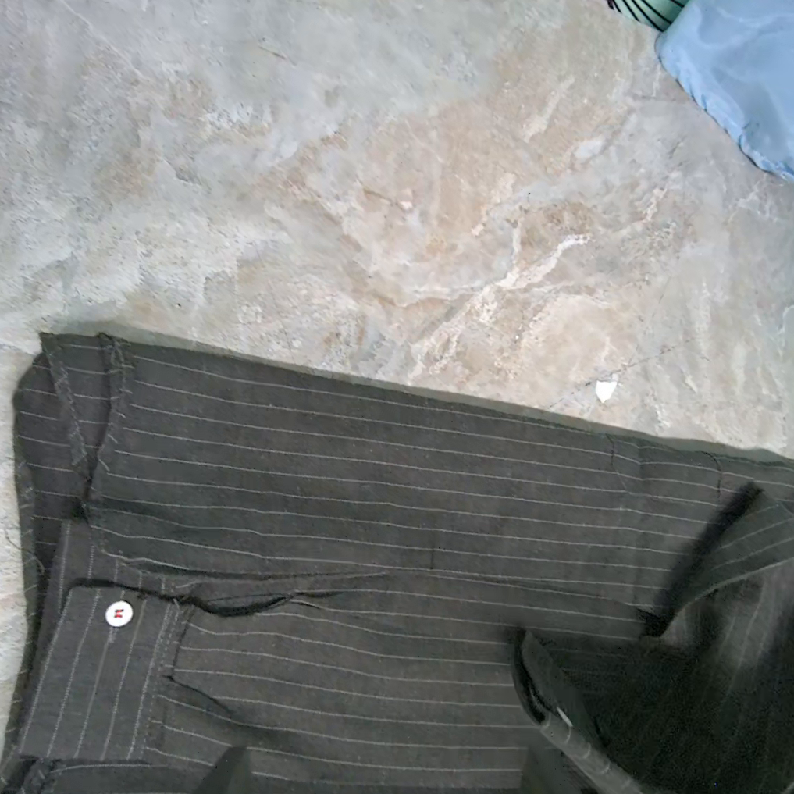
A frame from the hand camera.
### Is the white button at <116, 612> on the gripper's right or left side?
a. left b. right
a

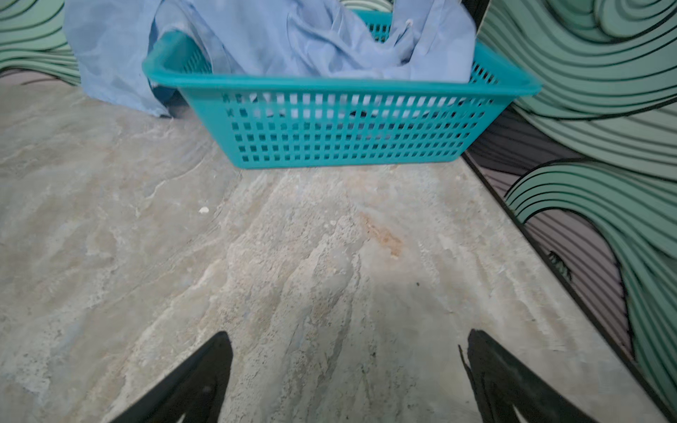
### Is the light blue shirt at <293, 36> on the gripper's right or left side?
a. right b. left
b

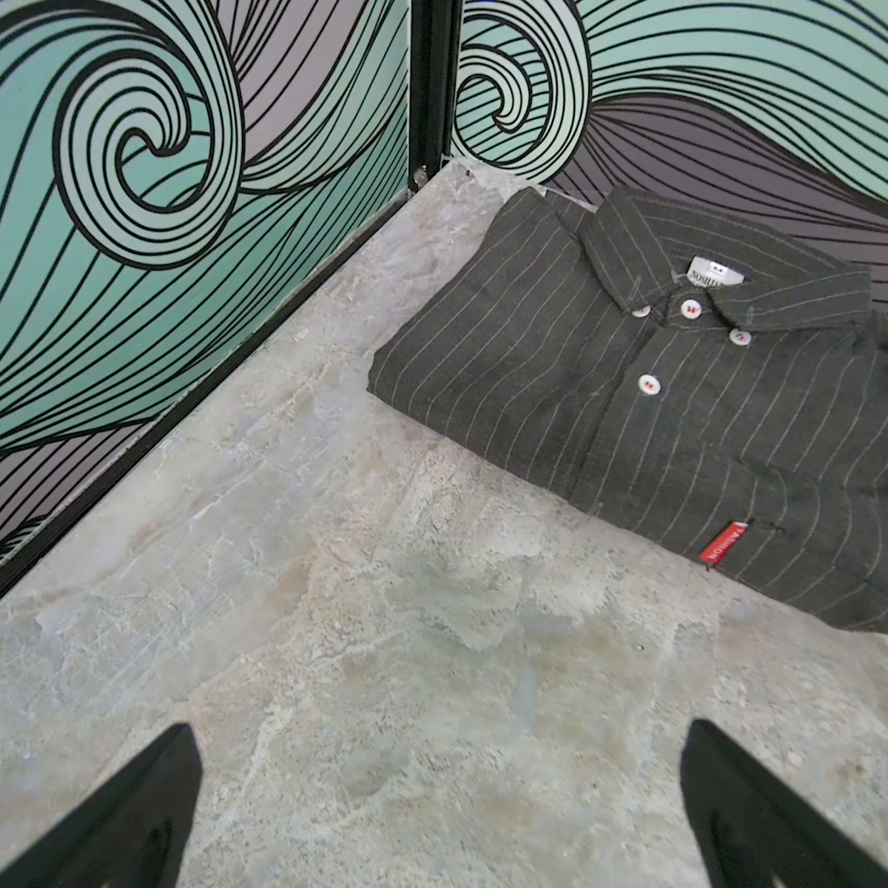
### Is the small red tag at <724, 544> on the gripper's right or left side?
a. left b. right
b

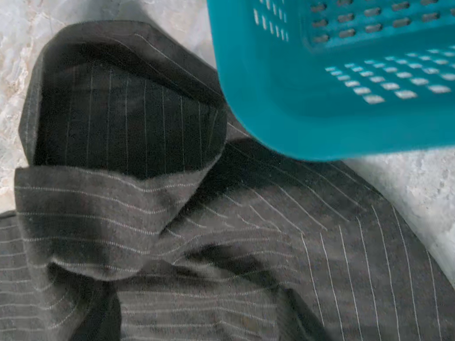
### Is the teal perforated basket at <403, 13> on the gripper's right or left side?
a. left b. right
b

